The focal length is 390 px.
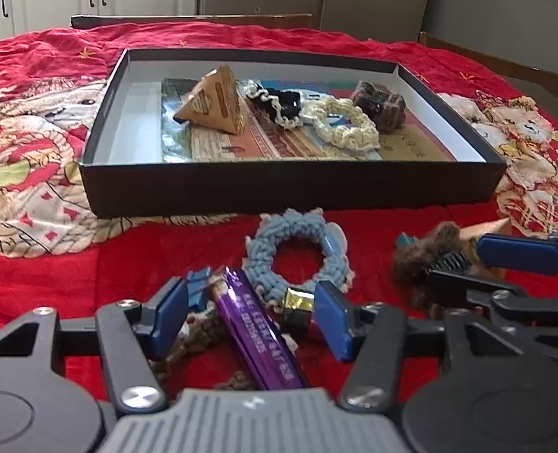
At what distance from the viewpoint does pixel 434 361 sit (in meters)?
0.19

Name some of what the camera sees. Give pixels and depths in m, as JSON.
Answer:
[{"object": "purple wrapper", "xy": [260, 331], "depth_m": 0.168}, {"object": "small gold candy", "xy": [297, 298], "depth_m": 0.190}, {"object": "blue scrunchie", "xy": [296, 253], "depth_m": 0.231}]

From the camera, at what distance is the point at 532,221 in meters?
0.29

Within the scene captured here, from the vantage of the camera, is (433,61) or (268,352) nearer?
(268,352)

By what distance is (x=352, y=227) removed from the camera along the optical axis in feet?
0.84

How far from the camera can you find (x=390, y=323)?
0.10 m

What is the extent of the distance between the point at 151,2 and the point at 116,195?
5.287 ft

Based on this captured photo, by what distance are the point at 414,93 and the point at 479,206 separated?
16.9 cm

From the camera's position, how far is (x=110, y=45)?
43.6 cm

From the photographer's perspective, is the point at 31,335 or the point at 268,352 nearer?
the point at 31,335

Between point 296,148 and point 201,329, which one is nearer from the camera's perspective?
point 201,329

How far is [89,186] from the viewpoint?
210 millimetres

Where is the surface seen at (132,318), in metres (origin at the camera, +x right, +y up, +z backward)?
(-0.041, -0.027, -0.103)

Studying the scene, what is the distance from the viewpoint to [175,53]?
0.36 m

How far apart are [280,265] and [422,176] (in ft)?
0.40

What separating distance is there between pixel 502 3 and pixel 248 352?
144.1cm

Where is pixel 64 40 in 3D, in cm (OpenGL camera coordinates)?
(-30.5, 26.2, -44.0)

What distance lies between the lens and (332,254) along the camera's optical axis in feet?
0.74
